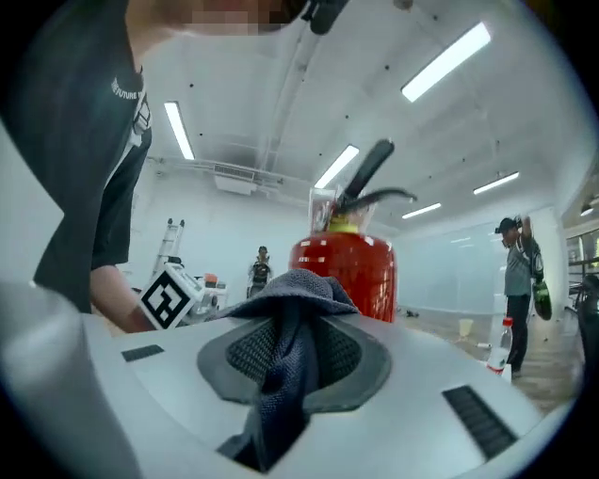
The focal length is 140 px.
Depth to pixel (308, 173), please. Approx. 369 cm
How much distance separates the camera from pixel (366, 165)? Approx. 14 cm
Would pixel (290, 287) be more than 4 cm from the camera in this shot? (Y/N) Y
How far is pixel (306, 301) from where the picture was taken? Approx. 9 cm
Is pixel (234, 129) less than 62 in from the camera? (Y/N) N
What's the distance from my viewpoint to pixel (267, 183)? Approx. 328 cm
